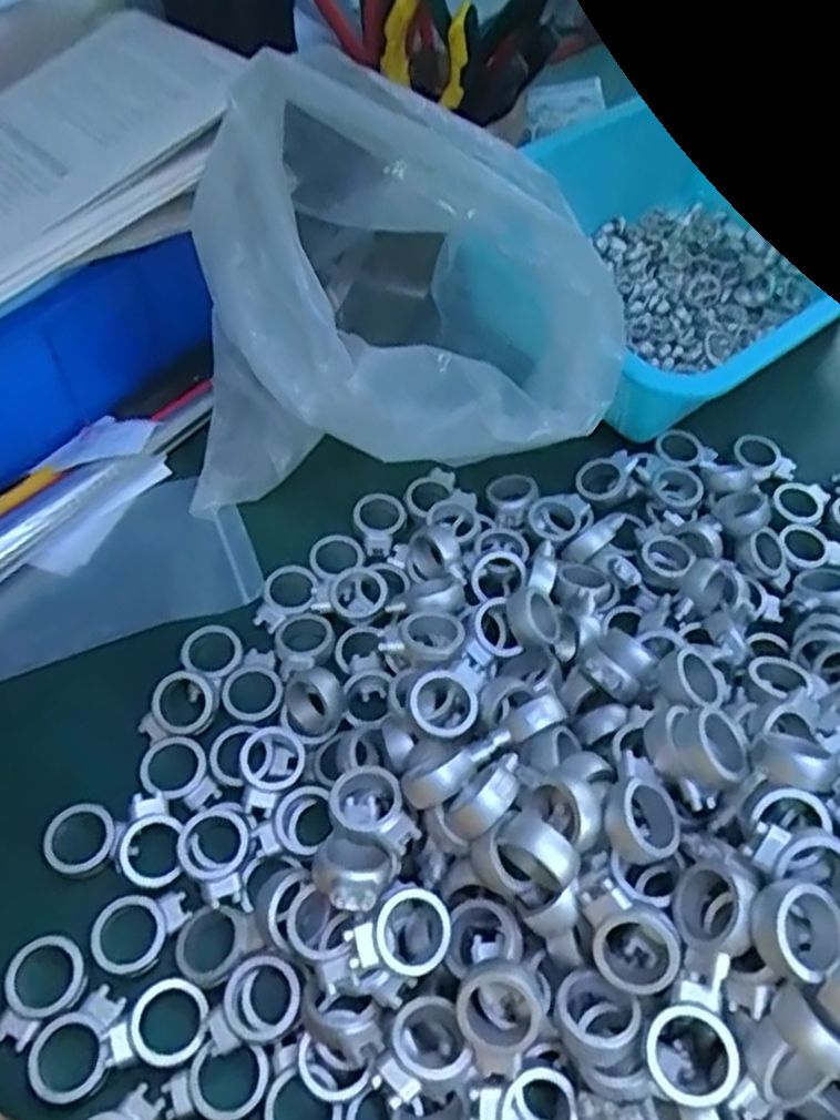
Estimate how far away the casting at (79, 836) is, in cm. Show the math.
Endpoints: (42, 838), (117, 838)
Actual size: about 2.8 cm
Apparent size = 117 - 42 = 75 px
Focal length: about 810 px
Distance = focal length * actual size / apparent size = 810 * 2.8 / 75 = 30.2 cm
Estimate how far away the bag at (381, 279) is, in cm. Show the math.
Endpoints: (264, 49), (264, 496)
Actual size: about 19.2 cm
Apparent size = 496 - 49 = 447 px
Distance = focal length * actual size / apparent size = 810 * 19.2 / 447 = 34.8 cm
